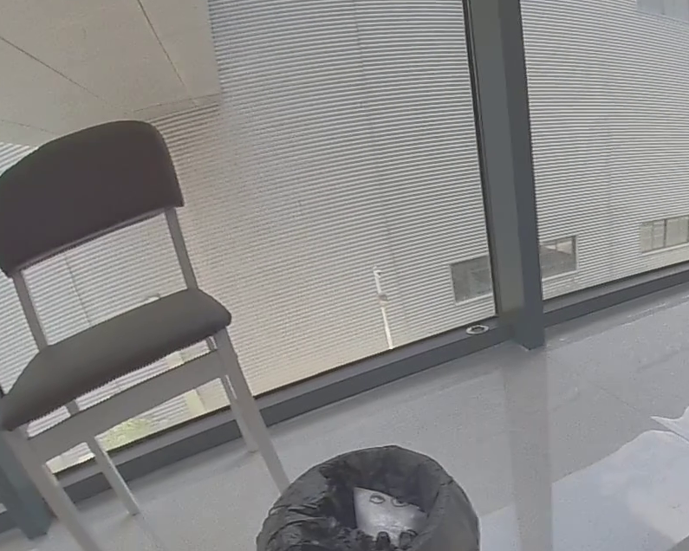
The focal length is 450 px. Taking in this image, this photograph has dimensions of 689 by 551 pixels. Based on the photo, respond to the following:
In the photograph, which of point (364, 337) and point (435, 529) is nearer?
point (435, 529)

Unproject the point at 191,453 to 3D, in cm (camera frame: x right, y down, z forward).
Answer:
(-42.8, 44.1, 117.1)

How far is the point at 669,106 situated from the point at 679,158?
206 millimetres

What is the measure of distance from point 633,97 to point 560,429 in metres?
1.201

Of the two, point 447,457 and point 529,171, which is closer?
point 447,457

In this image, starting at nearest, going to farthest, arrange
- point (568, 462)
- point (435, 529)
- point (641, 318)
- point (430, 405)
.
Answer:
1. point (435, 529)
2. point (568, 462)
3. point (430, 405)
4. point (641, 318)

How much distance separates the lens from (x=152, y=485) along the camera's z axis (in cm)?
109.4

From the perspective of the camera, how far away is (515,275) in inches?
48.29

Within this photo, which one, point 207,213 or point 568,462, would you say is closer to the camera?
point 568,462

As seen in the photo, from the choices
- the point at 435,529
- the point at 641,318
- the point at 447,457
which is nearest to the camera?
the point at 435,529

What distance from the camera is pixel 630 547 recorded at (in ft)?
1.663

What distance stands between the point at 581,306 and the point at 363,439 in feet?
2.799

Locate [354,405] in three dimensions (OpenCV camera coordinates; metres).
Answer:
(0.016, 0.342, 1.203)

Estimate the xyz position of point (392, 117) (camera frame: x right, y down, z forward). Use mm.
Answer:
(109, -422, 1223)

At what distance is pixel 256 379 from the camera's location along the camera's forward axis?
4.167 ft

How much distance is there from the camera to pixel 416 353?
1.265 meters

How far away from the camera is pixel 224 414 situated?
1217mm

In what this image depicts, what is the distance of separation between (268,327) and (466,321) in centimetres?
59.0

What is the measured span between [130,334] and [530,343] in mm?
1026

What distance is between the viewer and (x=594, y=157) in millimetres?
1340

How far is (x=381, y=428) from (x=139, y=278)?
27.45 inches

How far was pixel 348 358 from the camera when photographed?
1314 millimetres

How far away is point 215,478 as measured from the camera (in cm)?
104.8
